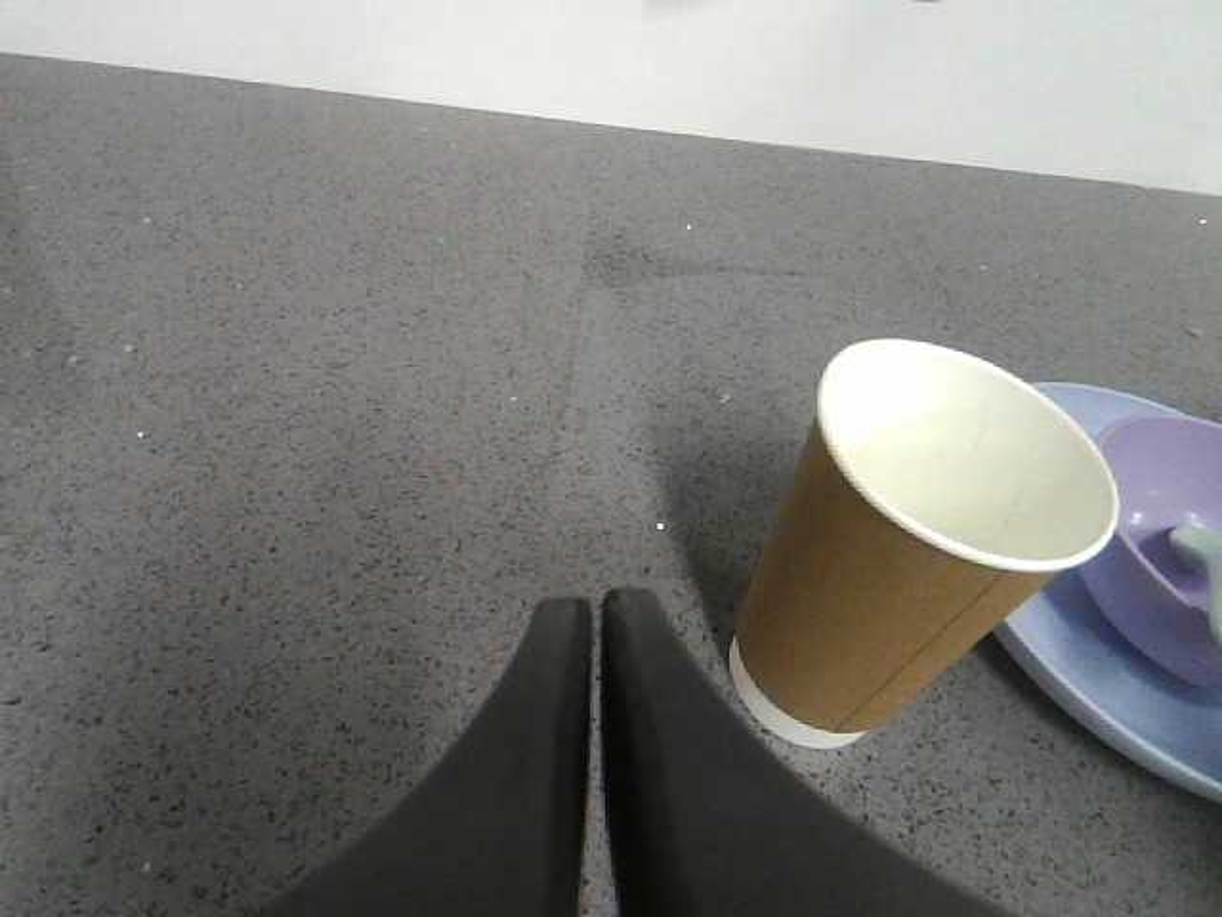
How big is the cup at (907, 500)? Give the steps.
Actual span ≈ 13.3 cm
Edges: (733, 640), (1042, 393)
Apparent span = √((1042 − 733)² + (640 − 393)²) = 396 px
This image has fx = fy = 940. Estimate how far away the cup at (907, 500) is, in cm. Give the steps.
Depth = focal length × actual span / apparent span = 940 × 13.3 / 396 = 31.6 cm
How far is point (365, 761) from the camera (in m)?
0.30
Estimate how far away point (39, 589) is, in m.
0.32
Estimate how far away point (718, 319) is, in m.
0.51
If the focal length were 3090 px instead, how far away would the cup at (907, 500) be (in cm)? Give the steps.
Depth = focal length × actual span / apparent span = 3090 × 13.3 / 396 = 103.8 cm
